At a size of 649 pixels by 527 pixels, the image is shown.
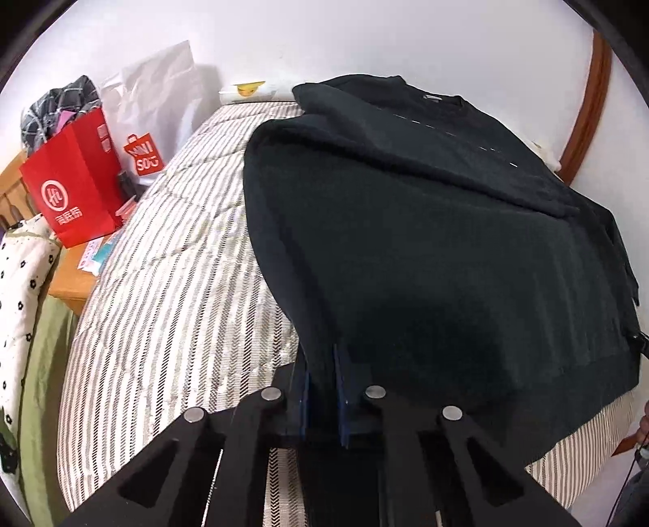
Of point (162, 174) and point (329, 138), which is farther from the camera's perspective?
point (162, 174)

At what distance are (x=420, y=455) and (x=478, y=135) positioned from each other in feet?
1.794

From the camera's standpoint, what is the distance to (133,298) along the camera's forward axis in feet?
0.446

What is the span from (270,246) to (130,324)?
0.106m

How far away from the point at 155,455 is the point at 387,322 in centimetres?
12.2

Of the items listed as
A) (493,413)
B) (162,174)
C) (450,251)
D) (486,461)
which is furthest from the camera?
(162,174)

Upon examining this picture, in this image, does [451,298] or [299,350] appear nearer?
[299,350]

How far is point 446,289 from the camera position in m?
0.142

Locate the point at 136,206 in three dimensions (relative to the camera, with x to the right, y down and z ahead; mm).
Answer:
(-185, -75, 193)

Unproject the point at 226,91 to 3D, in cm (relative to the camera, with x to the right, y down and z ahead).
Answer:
(-18.4, -36.9, 35.6)

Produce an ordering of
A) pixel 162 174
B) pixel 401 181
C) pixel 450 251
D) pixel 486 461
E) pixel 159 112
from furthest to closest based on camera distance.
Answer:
1. pixel 159 112
2. pixel 162 174
3. pixel 401 181
4. pixel 450 251
5. pixel 486 461

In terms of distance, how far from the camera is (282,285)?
12.5 cm

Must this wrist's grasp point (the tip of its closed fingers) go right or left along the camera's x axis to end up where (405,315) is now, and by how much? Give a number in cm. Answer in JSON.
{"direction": "right", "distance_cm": 4.7}

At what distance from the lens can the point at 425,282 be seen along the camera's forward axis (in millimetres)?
143

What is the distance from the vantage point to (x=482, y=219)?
176mm

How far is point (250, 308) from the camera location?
0.141m

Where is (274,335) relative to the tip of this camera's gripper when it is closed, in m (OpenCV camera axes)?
(-0.025, -0.005, 0.002)

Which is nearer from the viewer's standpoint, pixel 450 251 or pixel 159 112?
pixel 450 251

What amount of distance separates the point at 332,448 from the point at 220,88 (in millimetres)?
601

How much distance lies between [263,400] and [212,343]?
66 millimetres

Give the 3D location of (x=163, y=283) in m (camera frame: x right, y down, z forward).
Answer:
(-0.106, 0.002, 0.145)

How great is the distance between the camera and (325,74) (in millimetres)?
381

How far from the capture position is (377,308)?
0.134 metres

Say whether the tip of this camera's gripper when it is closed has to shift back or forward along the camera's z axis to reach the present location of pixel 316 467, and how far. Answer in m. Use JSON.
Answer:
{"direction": "back", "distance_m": 0.043}

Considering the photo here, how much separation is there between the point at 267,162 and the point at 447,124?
0.403 metres

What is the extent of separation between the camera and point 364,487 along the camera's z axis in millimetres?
81

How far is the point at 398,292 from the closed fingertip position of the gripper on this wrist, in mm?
54
